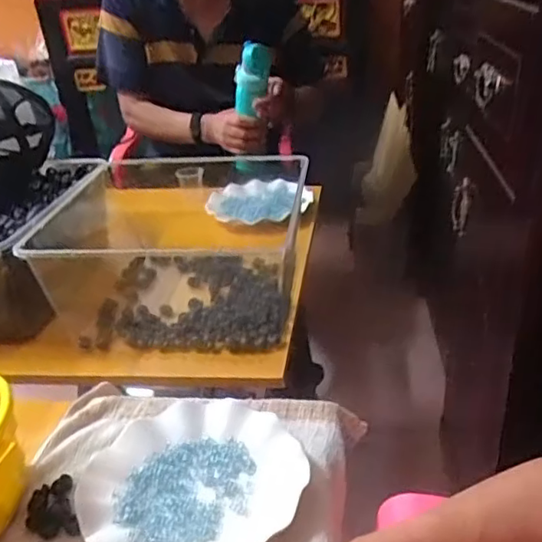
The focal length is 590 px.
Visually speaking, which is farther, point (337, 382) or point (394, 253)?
point (394, 253)

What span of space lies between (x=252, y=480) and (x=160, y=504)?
0.079 metres

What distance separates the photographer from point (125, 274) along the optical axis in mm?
853

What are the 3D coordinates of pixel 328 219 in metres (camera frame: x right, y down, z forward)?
(0.190, -0.167, 1.933)

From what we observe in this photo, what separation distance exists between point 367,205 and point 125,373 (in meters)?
1.316

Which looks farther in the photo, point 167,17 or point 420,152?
point 420,152

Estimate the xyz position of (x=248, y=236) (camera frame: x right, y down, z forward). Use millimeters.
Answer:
(-38, -59, 1029)

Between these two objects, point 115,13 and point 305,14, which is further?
point 305,14

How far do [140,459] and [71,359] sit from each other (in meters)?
0.230

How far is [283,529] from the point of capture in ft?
1.434

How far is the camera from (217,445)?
53.5 centimetres

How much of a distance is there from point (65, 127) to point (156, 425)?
145.0cm

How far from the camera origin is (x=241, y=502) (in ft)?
1.590

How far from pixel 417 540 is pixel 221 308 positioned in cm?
43.6

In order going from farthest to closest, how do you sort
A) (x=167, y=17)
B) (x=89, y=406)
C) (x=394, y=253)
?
(x=394, y=253), (x=167, y=17), (x=89, y=406)

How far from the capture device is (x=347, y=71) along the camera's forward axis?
1.786 m

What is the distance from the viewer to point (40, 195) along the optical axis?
891 millimetres

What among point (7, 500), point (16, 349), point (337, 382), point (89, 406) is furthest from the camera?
point (337, 382)

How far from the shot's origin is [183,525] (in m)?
0.466

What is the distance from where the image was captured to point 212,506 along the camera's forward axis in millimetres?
483

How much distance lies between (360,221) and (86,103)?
920 mm

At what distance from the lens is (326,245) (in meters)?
1.870

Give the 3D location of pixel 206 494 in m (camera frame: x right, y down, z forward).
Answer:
(-0.055, 0.191, 0.495)
